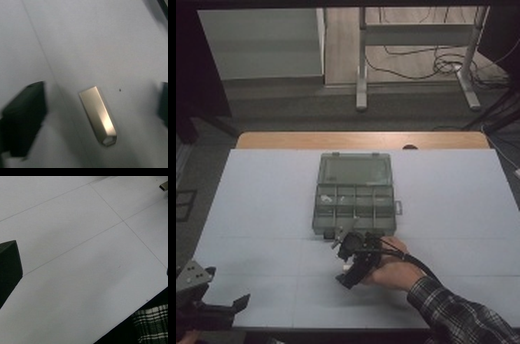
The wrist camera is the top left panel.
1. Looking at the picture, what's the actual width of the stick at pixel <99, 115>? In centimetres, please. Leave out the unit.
1.3
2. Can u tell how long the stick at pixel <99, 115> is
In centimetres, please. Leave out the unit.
3.9
